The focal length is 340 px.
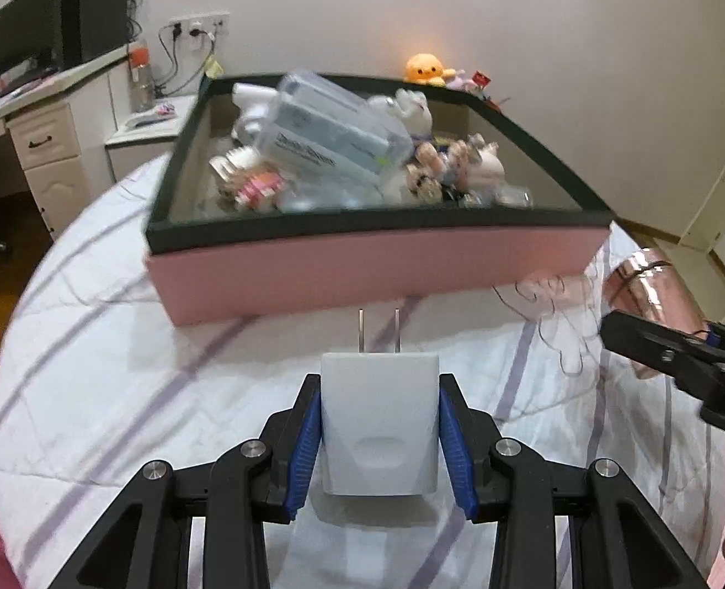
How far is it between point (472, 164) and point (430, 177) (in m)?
0.03

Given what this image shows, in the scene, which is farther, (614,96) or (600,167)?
(600,167)

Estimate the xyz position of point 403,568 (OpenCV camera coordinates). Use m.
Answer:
(0.014, 0.101, 0.095)

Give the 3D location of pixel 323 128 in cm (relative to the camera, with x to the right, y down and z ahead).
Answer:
(-2.4, -9.9, 18.6)

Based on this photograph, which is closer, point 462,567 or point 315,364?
point 462,567

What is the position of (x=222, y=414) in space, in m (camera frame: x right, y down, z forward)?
(-0.058, 0.050, 0.127)

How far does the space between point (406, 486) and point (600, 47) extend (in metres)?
1.87

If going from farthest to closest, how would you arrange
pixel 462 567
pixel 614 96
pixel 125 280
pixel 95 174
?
pixel 614 96 > pixel 95 174 > pixel 125 280 > pixel 462 567

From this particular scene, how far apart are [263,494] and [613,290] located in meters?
0.17

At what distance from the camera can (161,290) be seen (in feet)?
0.43

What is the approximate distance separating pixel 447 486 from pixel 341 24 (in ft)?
4.54

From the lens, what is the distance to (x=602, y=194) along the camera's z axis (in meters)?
1.67

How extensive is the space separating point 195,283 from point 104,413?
7.5 centimetres

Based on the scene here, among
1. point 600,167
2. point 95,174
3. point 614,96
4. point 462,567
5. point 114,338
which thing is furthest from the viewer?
point 600,167

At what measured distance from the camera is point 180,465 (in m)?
0.11

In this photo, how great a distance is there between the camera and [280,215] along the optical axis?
4.97 inches

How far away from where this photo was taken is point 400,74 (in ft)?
3.78

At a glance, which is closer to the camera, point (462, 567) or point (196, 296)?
point (462, 567)

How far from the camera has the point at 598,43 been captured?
3.173ft

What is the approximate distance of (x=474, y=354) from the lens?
166 mm

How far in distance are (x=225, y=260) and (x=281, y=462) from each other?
89 millimetres

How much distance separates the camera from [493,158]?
0.768ft

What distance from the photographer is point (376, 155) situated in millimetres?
201
